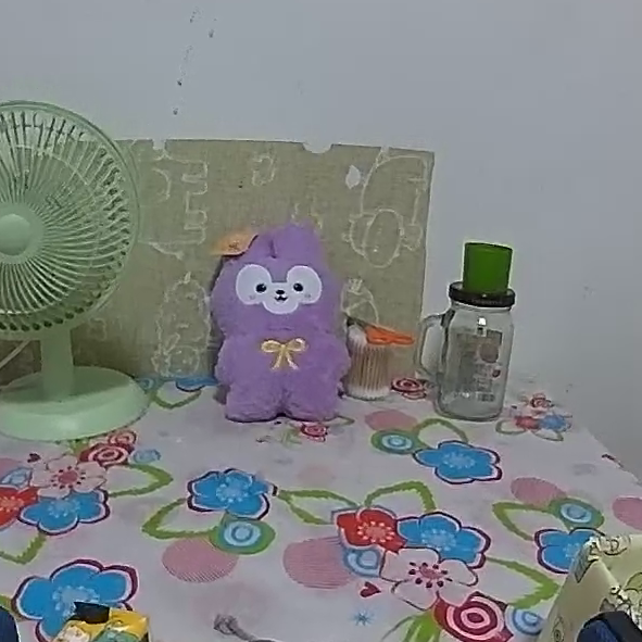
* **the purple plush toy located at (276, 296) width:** 13.4 cm
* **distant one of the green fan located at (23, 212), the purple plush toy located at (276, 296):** the purple plush toy
